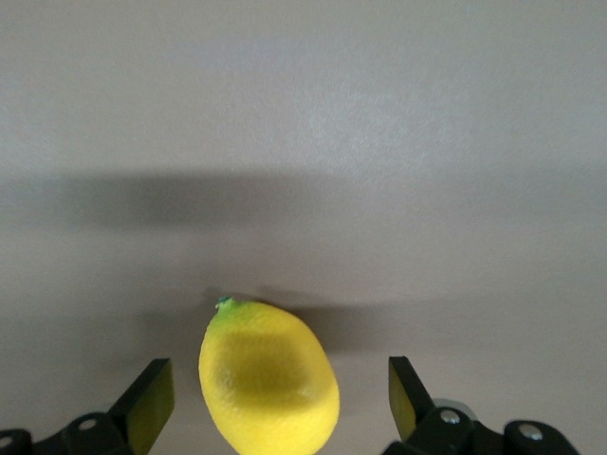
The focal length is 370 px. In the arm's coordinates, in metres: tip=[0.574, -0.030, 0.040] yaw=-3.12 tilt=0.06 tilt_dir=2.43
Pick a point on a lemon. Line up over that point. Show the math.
Lemon: pixel (270, 391)
Going straight down, the gripper lands at: (281, 362)
Gap right in the picture ≈ -0.004 m
Gap up in the picture ≈ -0.005 m
Picture right, in the arm's axes = (cos(yaw), sin(yaw)) = (cos(-3.12), sin(-3.12)) = (-1.000, -0.022)
Picture up, in the arm's axes = (-sin(yaw), cos(yaw)) = (0.022, -1.000)
Move = gap right · picture right + gap up · picture up = -0.004 · (-1.000, -0.022) + (-0.005) · (0.022, -1.000) = (0.004, 0.005) m
New position = tip + move = (0.574, -0.030) + (0.004, 0.005) = (0.578, -0.025) m
Length of the move = √(0.004² + 0.005²) = 0.006 m
Lined up already (within 0.02 m)? 0.006 < 0.02, so yes
